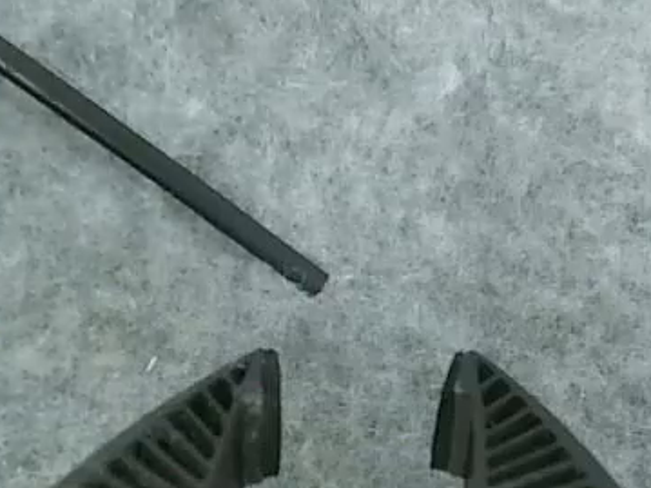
The camera depth at pixel (265, 233) is 145 mm.
The camera is separated from pixel (508, 396) by 124 mm.
The distance between the lens and pixel (512, 204) is 159 mm.
Pixel (164, 4) has a depth from the camera of 149 mm.
